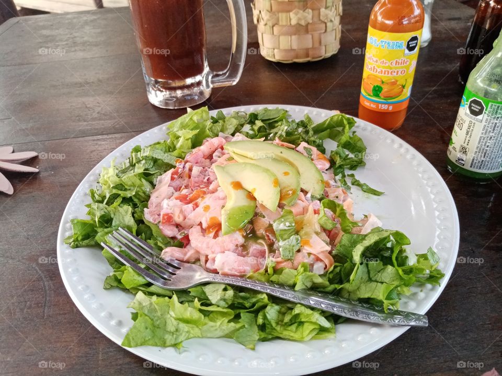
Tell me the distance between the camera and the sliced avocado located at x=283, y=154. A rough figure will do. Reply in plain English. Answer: Estimated at 423mm.
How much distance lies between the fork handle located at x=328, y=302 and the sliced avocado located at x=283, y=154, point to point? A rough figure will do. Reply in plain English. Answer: Straight line: 119mm.
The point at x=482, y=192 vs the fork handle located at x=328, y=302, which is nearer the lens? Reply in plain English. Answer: The fork handle located at x=328, y=302, I think.
